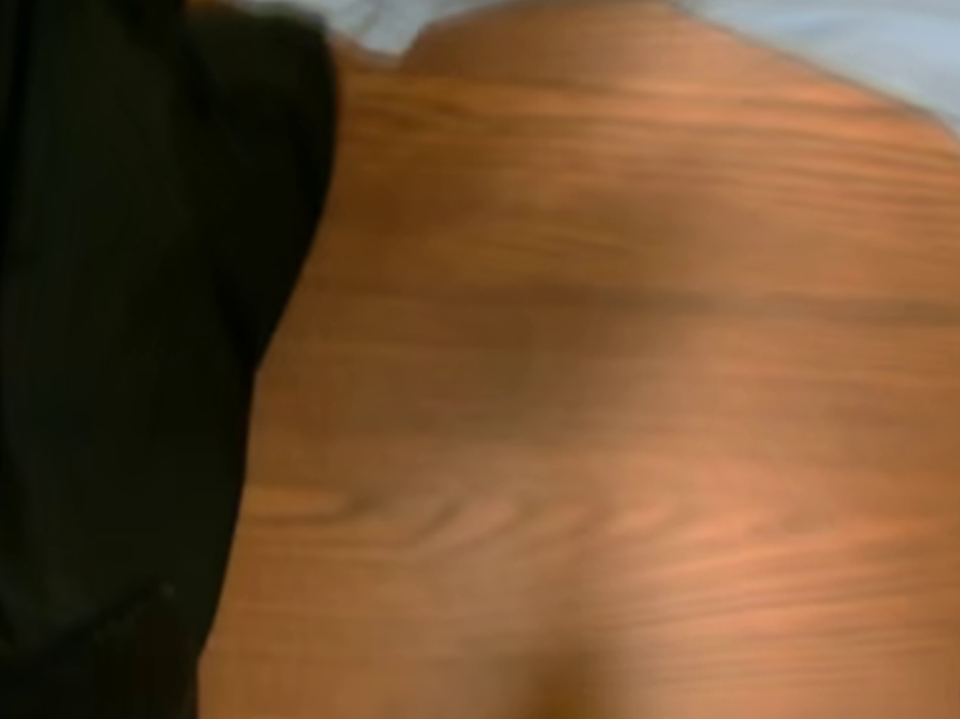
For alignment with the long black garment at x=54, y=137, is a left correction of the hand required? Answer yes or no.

yes

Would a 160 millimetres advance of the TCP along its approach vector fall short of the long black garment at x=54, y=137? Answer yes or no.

yes

